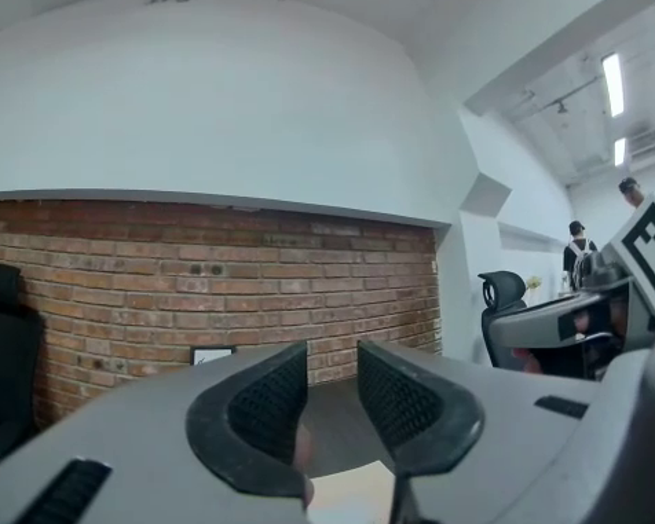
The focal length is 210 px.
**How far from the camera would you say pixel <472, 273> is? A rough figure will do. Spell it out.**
Eighty-seven centimetres.

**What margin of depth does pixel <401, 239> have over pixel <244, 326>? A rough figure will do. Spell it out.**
Thirty centimetres.

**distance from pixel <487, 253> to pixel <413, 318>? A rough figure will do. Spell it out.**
Fifty-four centimetres.

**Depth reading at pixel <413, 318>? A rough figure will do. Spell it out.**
Ninety-five centimetres.

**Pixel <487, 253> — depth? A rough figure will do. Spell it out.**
Ninety-four centimetres.

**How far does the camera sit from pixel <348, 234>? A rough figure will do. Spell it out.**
Eighty-seven centimetres.

